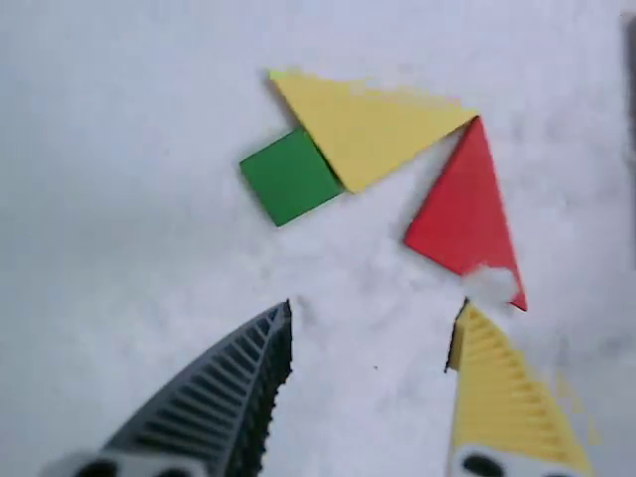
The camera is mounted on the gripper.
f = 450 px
For this image, determine the depth of the green square. (in m)

It's 0.206 meters away.

How wide is the green square from the gripper's point of view in m?

About 0.036 meters.

distance from camera to the red triangle @ (462,213) in m?

It's about 0.207 meters away.

The yellow triangle @ (368,130) — depth in m?

Estimated at 0.202 meters.

